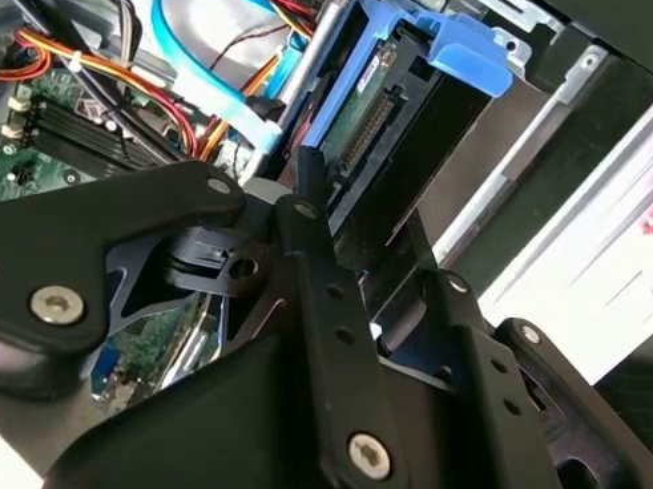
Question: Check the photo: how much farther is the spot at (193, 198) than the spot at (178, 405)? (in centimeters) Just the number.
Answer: 3.4

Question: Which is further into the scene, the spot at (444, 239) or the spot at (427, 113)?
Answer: spot at (444, 239)

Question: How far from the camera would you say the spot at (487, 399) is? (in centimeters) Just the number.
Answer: 8.6

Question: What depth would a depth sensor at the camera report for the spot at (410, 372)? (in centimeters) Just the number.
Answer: 9.4

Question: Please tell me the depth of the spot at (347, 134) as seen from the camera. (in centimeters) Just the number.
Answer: 13.9

